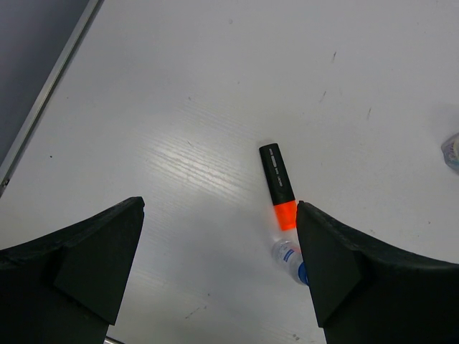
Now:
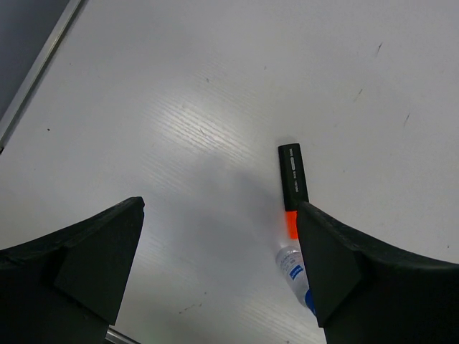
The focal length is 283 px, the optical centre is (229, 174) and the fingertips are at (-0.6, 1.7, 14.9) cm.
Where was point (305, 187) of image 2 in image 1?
[288, 181]
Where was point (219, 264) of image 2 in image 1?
[218, 264]
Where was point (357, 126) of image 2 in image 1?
[326, 123]
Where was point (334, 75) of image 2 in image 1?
[299, 82]
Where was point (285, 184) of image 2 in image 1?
[270, 181]
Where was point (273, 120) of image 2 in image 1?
[251, 125]
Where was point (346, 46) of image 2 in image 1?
[306, 56]
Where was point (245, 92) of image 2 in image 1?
[224, 105]
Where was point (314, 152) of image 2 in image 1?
[291, 149]
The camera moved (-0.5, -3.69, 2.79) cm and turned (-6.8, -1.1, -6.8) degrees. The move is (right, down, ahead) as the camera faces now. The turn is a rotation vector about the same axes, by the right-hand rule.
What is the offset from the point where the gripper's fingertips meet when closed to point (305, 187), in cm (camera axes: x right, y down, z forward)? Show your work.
Match in image 1: (288, 181)
Lens distortion: small
Corrected for the turn = (288, 181) rotated by (6.8, 1.1, 6.8) degrees = (295, 155)
Parallax in y = 155 − 187 = -32 px
Pixels from centre = 155 − 174 = -19 px
Depth = (focal length × move down − pixels from centre × move ahead) ÷ parallax = (283 × (-3.69) − (-19) × 2.79) ÷ (-32) = (-1044.27 − (-53.01)) ÷ (-32) = -991.26 ÷ (-32) = 31.0 cm
Right of the camera = (x − centre x) × depth ÷ focal length = (305 − 229) × 31.0 ÷ 283 = 8.3 cm
Down from the camera = (y − centre y) × depth ÷ focal length = (187 − 174) × 31.0 ÷ 283 = 1.4 cm
Offset = (right, down, depth) − fingertips = (8.3, 1.4, 31.0) − (-0.6, 1.7, 14.9) = (8.9, -0.3, 16.1) cm
If I closed now, would that point be between the fingertips? no
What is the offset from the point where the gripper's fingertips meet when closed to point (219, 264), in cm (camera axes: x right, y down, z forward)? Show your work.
Match in image 1: (218, 264)
Lens distortion: small
Corrected for the turn = (218, 264) rotated by (6.8, 1.1, 6.8) degrees = (215, 227)
Parallax in y = 227 − 264 = -37 px
Pixels from centre = 227 − 174 = 53 px
Depth = (focal length × move down − pixels from centre × move ahead) ÷ parallax = (283 × (-3.69) − 53 × 2.79) ÷ (-37) = (-1044.27 − 147.87) ÷ (-37) = -1192.14 ÷ (-37) = 32.2 cm
Right of the camera = (x − centre x) × depth ÷ focal length = (219 − 229) × 32.2 ÷ 283 = -1.1 cm
Down from the camera = (y − centre y) × depth ÷ focal length = (264 − 174) × 32.2 ÷ 283 = 10.2 cm
Offset = (right, down, depth) − fingertips = (-1.1, 10.2, 32.2) − (-0.6, 1.7, 14.9) = (-0.5, 8.5, 17.3) cm
If I closed now, would that point be between the fingertips? no
